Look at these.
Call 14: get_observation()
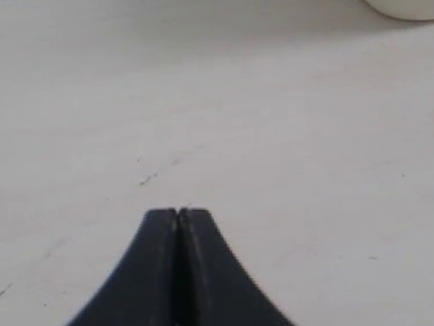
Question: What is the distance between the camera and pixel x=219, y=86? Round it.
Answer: Around 45 centimeters.

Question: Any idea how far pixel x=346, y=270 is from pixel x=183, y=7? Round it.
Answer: Around 34 centimeters.

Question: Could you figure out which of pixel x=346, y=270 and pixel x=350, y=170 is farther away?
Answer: Pixel x=350, y=170.

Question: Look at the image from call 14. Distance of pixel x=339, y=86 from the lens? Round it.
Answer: Around 43 centimeters.

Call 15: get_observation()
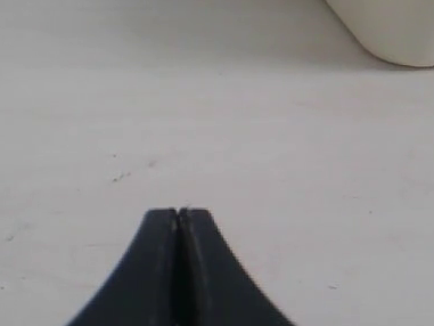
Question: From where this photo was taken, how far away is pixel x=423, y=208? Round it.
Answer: Around 37 centimeters.

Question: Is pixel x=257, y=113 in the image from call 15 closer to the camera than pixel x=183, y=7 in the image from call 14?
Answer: Yes.

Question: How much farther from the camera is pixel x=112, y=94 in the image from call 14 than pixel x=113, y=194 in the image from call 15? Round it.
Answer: 9 centimeters.

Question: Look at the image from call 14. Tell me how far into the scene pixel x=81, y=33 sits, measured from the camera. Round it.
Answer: Around 55 centimeters.

